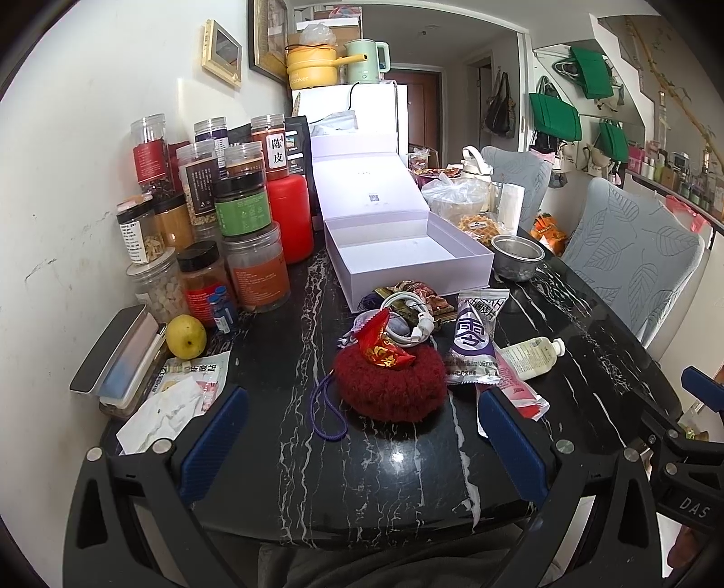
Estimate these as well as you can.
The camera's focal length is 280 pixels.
farther one between the spot at (x=423, y=418) and the spot at (x=569, y=222): the spot at (x=569, y=222)
closer one (the spot at (x=493, y=285), the fuzzy dark red pouch near (x=389, y=385)): the fuzzy dark red pouch near (x=389, y=385)
range delta the spot at (x=418, y=73) minus the spot at (x=247, y=463): 265.1 centimetres
the spot at (x=272, y=477) depth: 19.1 centimetres
point-to-point distance the spot at (x=423, y=418)–the fuzzy dark red pouch near (x=389, y=385): 5.8 centimetres
the spot at (x=174, y=422) / the spot at (x=493, y=285) distance: 47.4 centimetres
